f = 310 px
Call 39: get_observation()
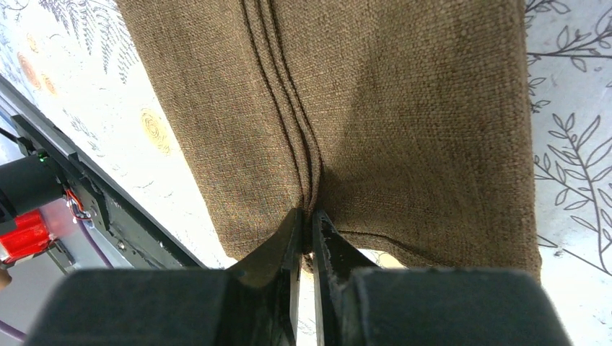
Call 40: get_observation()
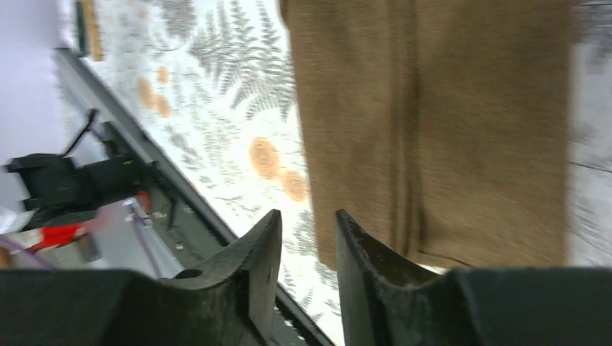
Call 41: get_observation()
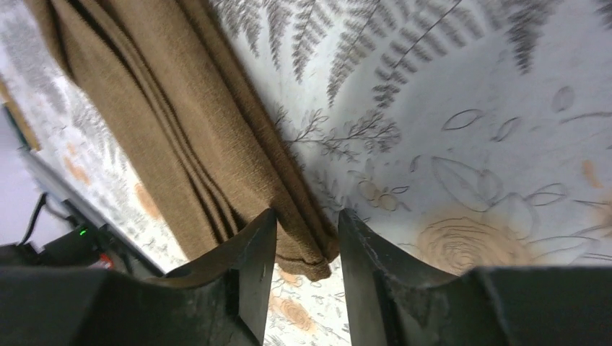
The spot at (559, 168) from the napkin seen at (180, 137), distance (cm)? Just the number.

18.6

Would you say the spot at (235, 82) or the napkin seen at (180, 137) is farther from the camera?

napkin seen at (180, 137)

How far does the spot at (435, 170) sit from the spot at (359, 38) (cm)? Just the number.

5.5

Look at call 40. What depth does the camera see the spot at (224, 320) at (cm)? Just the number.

5.3

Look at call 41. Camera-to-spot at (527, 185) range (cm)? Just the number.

9.8

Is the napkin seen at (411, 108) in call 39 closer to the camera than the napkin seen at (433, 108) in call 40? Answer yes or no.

Yes.

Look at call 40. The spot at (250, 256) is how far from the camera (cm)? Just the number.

8.8

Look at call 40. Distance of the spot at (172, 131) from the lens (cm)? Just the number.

38.0

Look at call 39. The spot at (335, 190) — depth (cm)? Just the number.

13.5

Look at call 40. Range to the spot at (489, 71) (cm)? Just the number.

15.2

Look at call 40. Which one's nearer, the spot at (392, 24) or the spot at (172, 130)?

spot at (392, 24)

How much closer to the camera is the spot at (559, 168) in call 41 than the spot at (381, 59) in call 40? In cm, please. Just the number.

9.3

